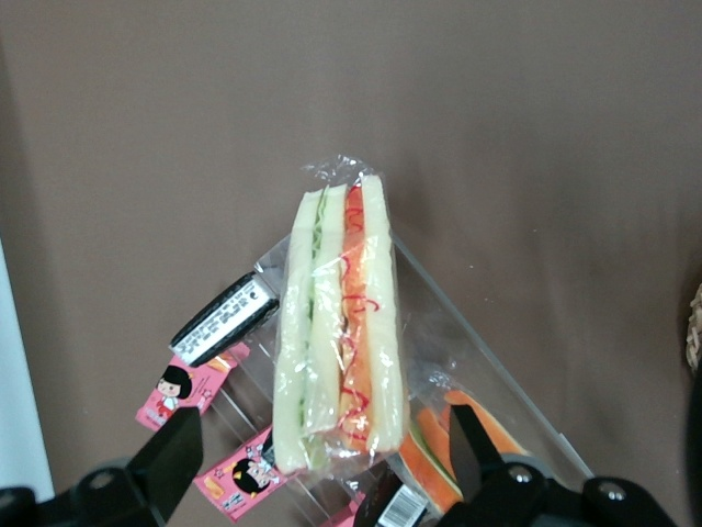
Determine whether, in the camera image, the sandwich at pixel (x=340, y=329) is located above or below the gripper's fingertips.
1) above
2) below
1
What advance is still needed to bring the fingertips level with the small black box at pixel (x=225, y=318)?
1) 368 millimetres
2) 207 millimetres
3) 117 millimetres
3
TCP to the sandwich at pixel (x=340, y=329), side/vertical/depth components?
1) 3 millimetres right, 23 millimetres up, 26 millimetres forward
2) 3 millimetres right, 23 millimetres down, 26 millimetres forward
1
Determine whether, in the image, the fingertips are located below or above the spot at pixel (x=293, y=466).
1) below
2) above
2
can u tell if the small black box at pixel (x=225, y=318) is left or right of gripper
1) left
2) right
1
